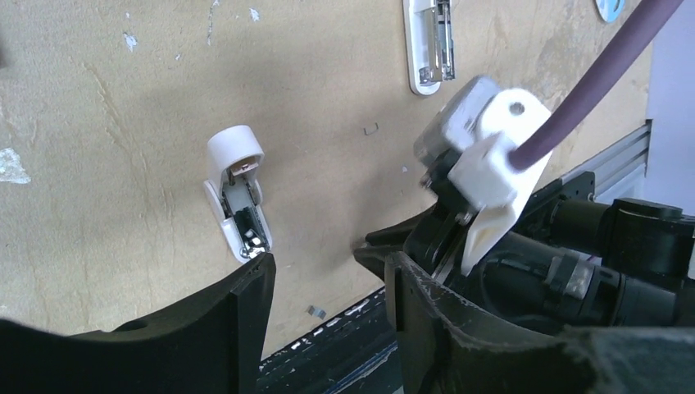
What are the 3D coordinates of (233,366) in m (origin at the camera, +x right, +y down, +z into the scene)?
(-0.031, 0.044, 0.092)

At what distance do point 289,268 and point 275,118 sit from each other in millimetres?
108

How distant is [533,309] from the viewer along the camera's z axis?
0.172 metres

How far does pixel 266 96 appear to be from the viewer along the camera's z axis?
22.8 centimetres

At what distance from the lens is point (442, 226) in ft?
0.573

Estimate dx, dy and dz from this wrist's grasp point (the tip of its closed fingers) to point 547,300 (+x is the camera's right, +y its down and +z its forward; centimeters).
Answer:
(10.1, 2.3, 2.0)

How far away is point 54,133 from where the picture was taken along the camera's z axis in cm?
17.3

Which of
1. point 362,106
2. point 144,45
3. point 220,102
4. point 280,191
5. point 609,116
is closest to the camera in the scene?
point 144,45

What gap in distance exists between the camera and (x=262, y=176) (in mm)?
237

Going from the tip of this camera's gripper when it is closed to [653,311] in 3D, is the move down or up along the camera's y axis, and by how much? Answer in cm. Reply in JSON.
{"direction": "down", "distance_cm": 2.3}

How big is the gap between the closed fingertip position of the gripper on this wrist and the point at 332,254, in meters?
0.135

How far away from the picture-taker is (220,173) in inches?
6.34

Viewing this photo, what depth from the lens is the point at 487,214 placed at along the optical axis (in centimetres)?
14.1

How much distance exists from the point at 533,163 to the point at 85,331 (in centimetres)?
24.3

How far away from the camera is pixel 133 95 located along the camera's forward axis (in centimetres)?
18.8

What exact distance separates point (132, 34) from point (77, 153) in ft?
0.222

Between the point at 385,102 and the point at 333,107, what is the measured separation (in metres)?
0.048

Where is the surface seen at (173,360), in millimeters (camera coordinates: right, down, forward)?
(-31, 28, 61)

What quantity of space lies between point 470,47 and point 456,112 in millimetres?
230

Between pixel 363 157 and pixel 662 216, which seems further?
pixel 662 216

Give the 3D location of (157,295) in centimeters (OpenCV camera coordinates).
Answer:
(-12.0, 5.9, 21.5)

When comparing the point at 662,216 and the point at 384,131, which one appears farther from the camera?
the point at 662,216

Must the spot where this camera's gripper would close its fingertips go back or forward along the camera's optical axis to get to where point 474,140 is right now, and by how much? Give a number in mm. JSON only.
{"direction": "back", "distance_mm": 18}

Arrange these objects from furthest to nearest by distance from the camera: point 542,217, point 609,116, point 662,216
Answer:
point 609,116 → point 542,217 → point 662,216

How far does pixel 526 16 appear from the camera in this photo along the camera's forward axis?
0.360 m

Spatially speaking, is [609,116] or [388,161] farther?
[609,116]
